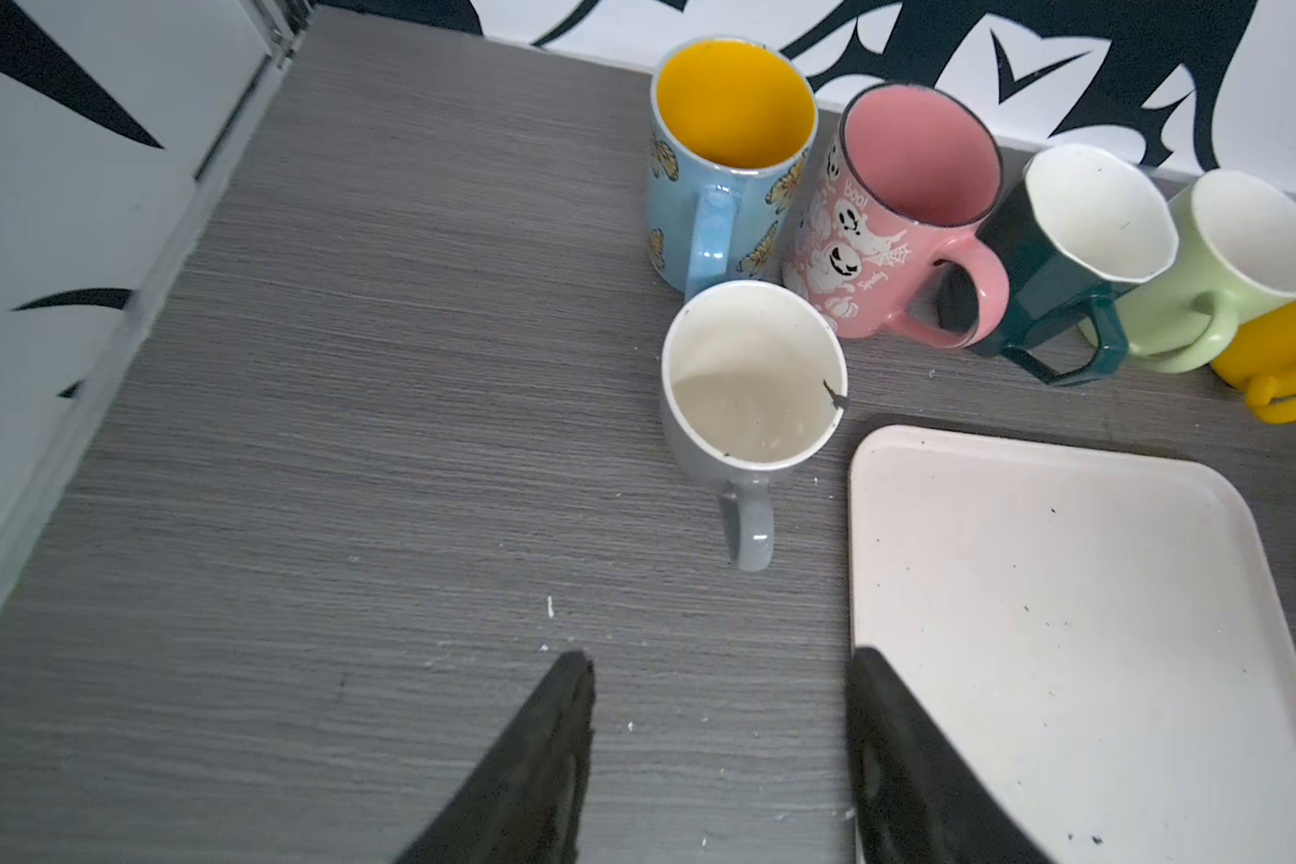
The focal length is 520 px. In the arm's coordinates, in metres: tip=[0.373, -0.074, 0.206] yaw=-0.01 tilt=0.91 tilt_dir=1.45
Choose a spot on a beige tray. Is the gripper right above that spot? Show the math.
Beige tray: at (1078, 584)
Spot straight below the gripper: (658, 660)
Gap right in the image ≈ 0.249 m
Gap up in the image ≈ 0.035 m
Image right, in the arm's axes = (cos(yaw), sin(yaw)) = (cos(-0.01), sin(-0.01)) = (1.000, -0.010)
Image up, in the arm's axes = (-sin(yaw), cos(yaw)) = (0.010, 1.000)
Move = gap right * image right + gap up * image up = 0.249 * (1.000, -0.010) + 0.035 * (0.010, 1.000) = (0.249, 0.033) m
Goal = tip + move = (0.373, -0.074) + (0.249, 0.033) = (0.622, -0.041) m
Distance to move = sqrt(0.249^2 + 0.033^2) = 0.251 m
Lined up (within 0.02 m)? 0.251 >= 0.02, so no
